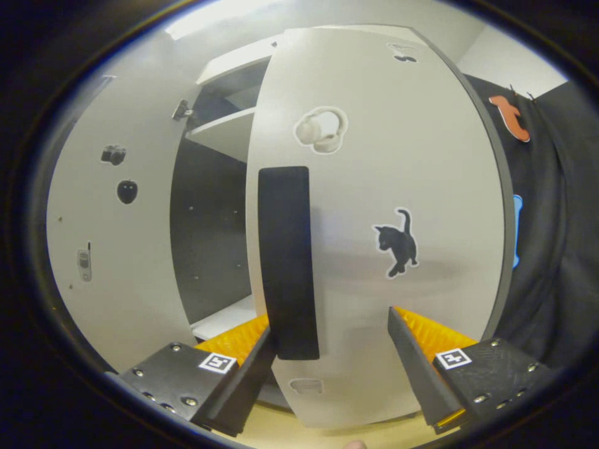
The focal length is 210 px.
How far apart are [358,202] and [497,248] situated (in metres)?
0.15

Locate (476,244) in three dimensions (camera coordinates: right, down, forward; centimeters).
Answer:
(15.5, 1.9, 12.5)

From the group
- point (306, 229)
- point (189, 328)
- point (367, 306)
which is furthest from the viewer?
point (189, 328)

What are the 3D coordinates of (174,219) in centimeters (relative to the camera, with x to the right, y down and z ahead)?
(-24.0, -1.1, 32.4)

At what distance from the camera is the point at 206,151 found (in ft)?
1.33

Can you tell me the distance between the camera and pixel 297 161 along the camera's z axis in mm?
155

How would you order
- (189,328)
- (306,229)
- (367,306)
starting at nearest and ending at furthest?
1. (306,229)
2. (367,306)
3. (189,328)

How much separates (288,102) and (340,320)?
0.23 m

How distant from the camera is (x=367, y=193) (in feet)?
0.48

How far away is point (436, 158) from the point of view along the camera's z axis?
13.5 centimetres

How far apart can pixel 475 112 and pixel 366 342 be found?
30.5 centimetres

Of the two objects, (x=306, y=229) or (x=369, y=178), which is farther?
(x=369, y=178)

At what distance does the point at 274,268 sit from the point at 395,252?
3.62 inches

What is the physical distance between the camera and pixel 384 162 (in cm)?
14.3

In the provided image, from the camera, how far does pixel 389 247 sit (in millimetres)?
140

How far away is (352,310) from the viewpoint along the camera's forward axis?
0.14 metres

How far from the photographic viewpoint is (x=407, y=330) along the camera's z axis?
0.09 m

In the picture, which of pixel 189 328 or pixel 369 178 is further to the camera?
pixel 189 328

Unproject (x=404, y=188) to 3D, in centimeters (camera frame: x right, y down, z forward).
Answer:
(8.2, -3.4, 14.0)

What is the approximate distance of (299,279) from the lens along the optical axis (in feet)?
0.38

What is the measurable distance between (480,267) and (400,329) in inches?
4.24

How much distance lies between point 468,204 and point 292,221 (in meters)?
0.15
